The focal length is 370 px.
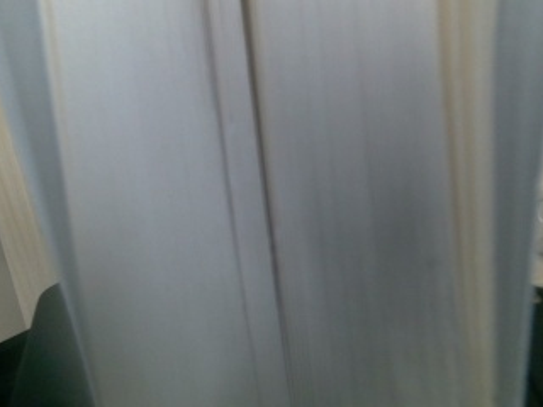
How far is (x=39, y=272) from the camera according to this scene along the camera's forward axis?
0.838ft

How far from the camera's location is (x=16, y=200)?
25.5cm

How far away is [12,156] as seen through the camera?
255mm

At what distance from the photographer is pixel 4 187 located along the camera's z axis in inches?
10.00
